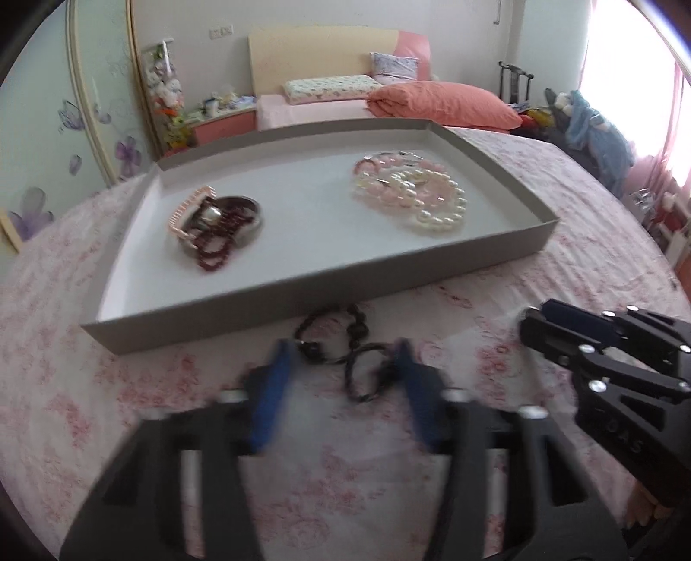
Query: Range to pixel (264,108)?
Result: 1.359 m.
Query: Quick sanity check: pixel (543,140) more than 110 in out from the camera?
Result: No.
